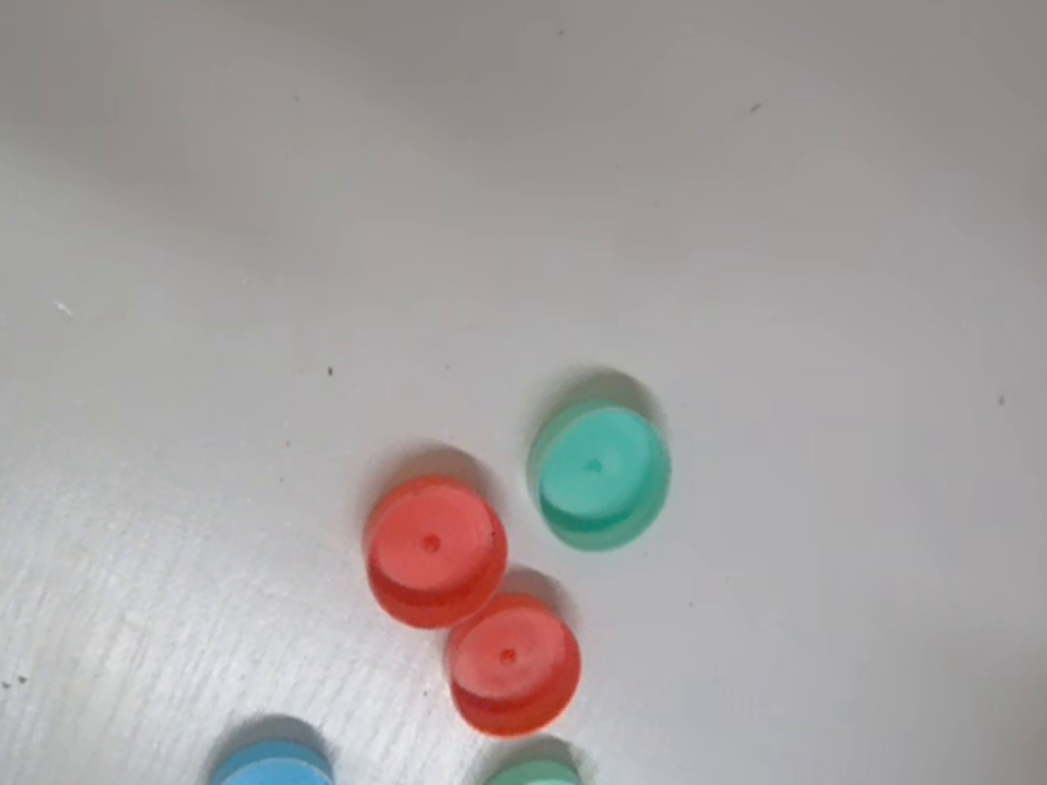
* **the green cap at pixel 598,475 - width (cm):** 2.9
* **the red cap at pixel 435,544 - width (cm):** 2.7
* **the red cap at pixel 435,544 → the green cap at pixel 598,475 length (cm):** 3.3
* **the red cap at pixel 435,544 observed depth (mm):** 196
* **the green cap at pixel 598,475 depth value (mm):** 200
